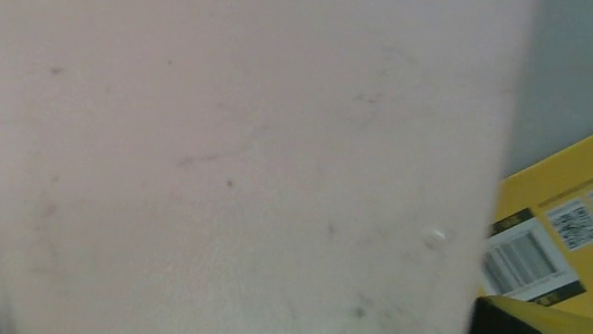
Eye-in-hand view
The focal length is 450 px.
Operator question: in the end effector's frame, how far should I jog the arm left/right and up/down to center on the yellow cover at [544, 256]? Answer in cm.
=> 12.7 centimetres to the right / 4.9 centimetres down
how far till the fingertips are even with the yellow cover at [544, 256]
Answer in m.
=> about 0.080 metres
